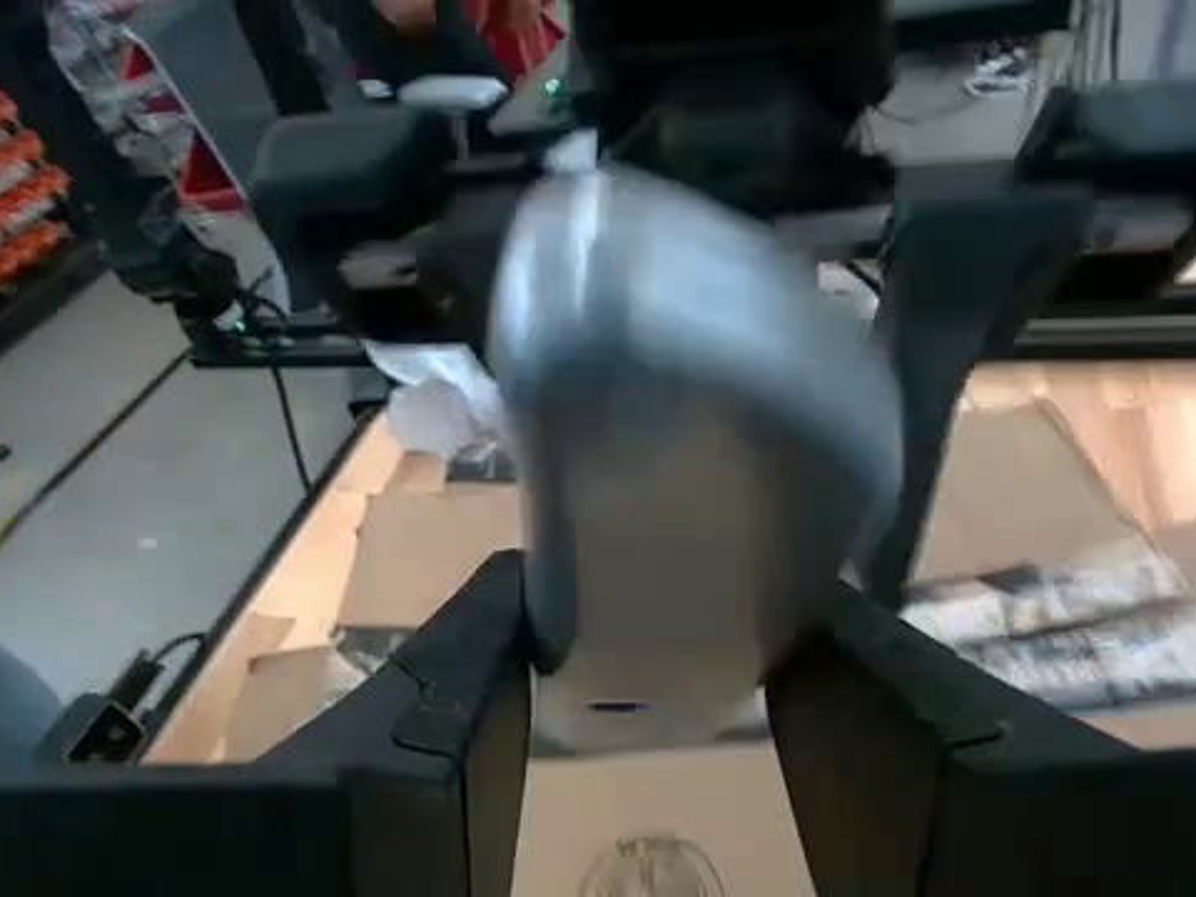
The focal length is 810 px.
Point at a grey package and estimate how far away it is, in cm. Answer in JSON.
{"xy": [636, 673], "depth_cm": 9.4}
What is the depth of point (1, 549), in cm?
217.4
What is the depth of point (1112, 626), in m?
0.325
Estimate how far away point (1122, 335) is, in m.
0.591
